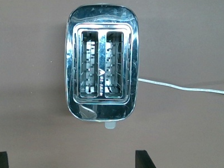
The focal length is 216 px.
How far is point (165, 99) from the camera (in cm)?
63.6
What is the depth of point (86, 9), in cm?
44.0
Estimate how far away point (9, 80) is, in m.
0.641
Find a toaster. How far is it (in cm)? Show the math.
Position in the image: (102, 67)
Edges: (101, 4), (101, 121)
Span in the image = 121 − 4 = 117 px
Actual span ≈ 24.6 cm
Distance from the camera = focal length × actual span / span in the image = 216 × 24.6 / 117 = 45.4 cm
